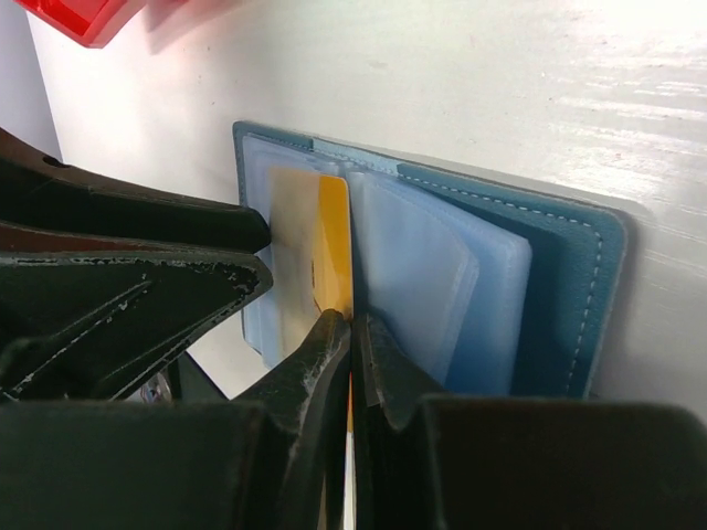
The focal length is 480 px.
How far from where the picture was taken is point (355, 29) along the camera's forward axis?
0.134m

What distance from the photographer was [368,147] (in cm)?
14.3

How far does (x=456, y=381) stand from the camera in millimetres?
123

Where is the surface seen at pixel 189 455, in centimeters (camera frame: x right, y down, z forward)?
(-1.1, 1.3, 3.1)

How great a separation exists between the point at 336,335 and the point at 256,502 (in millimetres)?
78

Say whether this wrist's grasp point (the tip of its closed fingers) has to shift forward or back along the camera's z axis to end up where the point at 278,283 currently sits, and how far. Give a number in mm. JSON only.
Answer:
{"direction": "forward", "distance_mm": 45}

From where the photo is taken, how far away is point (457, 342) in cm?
12.1

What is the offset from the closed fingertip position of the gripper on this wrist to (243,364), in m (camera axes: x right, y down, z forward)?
(-0.063, 0.040, 0.126)

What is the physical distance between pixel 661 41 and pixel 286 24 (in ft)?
0.387

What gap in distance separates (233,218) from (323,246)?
0.152ft

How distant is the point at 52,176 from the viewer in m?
0.166

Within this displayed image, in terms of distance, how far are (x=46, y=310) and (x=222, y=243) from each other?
0.211 feet

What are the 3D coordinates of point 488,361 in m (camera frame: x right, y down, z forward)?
(0.032, 0.023, 0.114)

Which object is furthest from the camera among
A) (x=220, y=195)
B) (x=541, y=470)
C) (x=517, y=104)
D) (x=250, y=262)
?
(x=220, y=195)

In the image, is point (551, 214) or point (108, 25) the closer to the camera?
point (551, 214)

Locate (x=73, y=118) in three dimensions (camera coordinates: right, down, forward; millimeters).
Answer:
(-283, -148, 480)

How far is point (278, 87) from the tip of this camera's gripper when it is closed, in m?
0.089

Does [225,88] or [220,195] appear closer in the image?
[225,88]

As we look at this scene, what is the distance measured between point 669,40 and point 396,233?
7.5cm

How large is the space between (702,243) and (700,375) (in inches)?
1.00

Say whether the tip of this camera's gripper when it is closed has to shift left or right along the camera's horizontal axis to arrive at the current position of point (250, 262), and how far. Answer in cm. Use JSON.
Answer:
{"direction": "left", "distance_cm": 3.4}

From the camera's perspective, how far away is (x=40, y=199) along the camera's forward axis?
0.167 meters

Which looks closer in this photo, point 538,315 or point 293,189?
point 538,315

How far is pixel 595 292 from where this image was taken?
95 mm

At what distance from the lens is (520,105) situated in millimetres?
101

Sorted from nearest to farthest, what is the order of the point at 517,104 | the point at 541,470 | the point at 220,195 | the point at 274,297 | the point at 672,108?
the point at 541,470 → the point at 672,108 → the point at 517,104 → the point at 274,297 → the point at 220,195

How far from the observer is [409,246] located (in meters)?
0.130
